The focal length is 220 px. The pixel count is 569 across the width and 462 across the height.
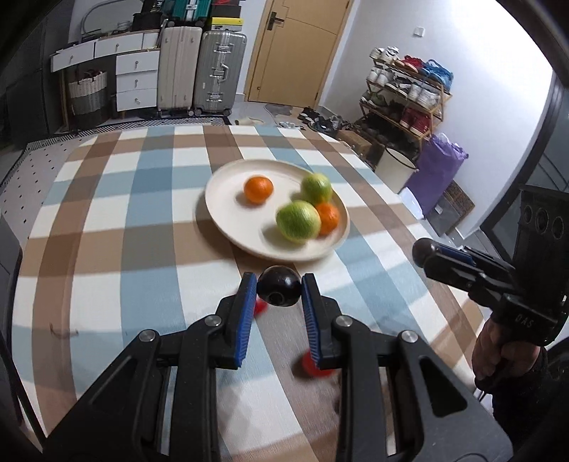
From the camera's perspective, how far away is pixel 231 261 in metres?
0.234

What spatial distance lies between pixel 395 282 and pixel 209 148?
396mm

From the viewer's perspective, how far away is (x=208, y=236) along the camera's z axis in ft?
0.817

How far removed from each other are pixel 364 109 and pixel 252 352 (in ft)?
6.781

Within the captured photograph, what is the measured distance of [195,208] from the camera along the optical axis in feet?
0.902

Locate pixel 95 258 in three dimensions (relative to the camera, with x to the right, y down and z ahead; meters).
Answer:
(-0.207, 0.041, 0.180)

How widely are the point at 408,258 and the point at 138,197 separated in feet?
1.387

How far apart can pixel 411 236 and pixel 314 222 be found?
23.9 centimetres

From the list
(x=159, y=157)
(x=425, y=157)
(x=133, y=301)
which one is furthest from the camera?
(x=425, y=157)

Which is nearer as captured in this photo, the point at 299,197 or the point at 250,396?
the point at 250,396

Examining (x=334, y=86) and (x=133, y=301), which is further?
(x=334, y=86)

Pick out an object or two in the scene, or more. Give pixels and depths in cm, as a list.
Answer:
- shoe rack [402, 103]: 132.5 cm
- dark purple fruit [279, 289]: 12.0 cm
- cream plate [227, 220]: 26.5 cm

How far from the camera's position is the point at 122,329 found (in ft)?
0.476

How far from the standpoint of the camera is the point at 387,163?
1.205 meters

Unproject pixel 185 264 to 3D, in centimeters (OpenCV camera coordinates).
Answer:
(-9.9, 4.4, 21.5)

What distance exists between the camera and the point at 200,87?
4.537ft

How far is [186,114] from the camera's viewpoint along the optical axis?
1497 mm

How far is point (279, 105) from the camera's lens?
222.4 centimetres
